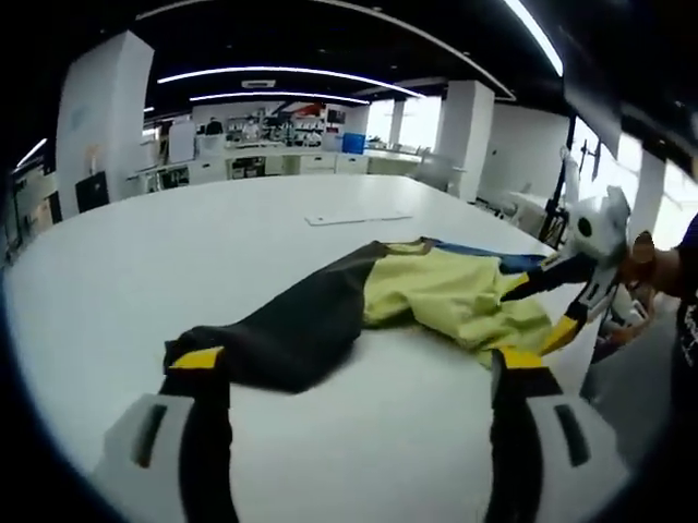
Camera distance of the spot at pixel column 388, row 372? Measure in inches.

It's about 8.5 inches away.

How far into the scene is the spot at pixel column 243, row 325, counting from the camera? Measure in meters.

It's about 0.235 meters away.

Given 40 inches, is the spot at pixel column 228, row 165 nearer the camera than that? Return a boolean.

false

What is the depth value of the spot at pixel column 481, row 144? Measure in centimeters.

About 387.2 centimeters from the camera.

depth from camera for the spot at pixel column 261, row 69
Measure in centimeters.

Estimated at 337.4 centimeters.

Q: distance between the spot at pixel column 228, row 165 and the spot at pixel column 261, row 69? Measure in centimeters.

Roughly 335.0 centimeters in a straight line.

